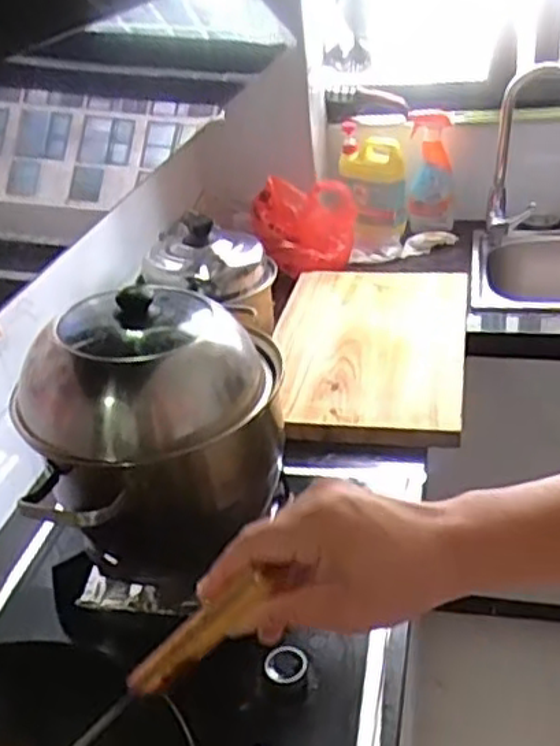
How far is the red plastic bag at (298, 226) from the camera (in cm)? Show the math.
Opposite edges: (251, 222), (356, 222)
Physical span ≈ 21.5 cm
Span in pixels = 356 - 251 = 105 px
Focal length ≈ 810 px
Depth = focal length × physical span / span in pixels = 810 × 21.5 / 105 = 165.9 cm
